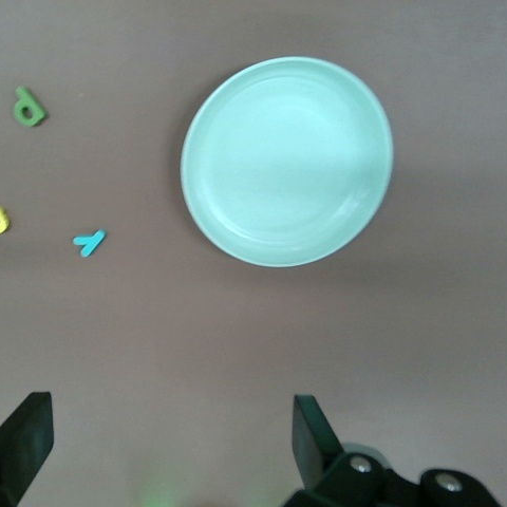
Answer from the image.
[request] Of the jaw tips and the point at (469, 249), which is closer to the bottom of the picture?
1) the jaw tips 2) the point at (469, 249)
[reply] 1)
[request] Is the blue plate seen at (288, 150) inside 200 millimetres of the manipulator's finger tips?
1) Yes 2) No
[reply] 2)
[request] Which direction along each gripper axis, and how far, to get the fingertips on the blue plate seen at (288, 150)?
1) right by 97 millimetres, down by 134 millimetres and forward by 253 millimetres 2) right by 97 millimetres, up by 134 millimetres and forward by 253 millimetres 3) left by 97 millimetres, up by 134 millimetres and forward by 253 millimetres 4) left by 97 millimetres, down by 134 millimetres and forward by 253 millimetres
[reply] 2)
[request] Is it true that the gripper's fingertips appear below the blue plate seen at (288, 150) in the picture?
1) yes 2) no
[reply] 1)
